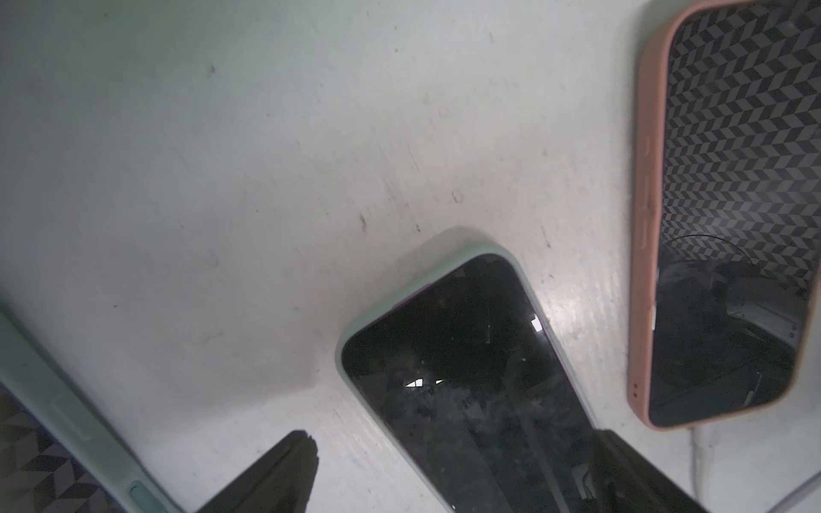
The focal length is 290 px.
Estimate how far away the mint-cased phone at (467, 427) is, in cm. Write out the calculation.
Physical span ≈ 7.4 cm
Edges: (414, 462), (562, 367)
Apparent span = √((562 − 414)² + (462 − 367)²) = 176 px
Depth = focal length × physical span ÷ apparent span = 290 × 7.4 ÷ 176 = 12.2 cm
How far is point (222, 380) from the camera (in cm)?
10.9
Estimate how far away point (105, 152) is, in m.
0.087
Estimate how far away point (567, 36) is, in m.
0.090
